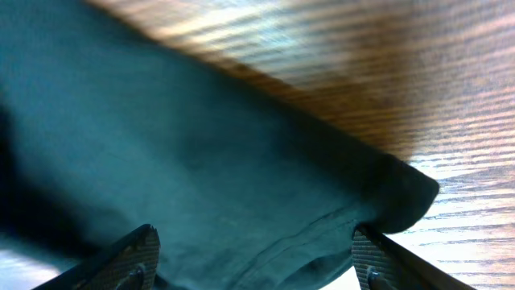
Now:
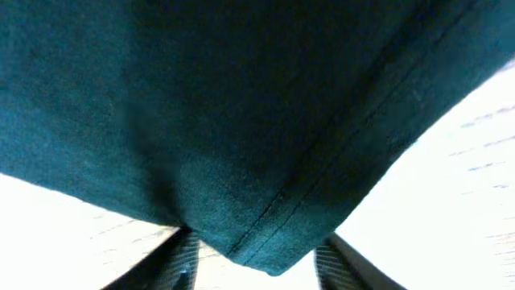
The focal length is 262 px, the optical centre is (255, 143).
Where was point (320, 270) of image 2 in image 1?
on the gripper
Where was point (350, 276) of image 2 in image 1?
on the gripper
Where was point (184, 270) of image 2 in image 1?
on the gripper
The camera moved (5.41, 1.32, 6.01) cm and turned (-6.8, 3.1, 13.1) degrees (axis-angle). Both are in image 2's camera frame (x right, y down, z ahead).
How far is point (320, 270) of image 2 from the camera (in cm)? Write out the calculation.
In image 1: it moves with the camera, so can't triangulate
Depth by eye: about 8.5 cm
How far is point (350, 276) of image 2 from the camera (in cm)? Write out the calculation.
In image 1: it moves with the camera, so can't triangulate
Depth by eye: about 6.1 cm
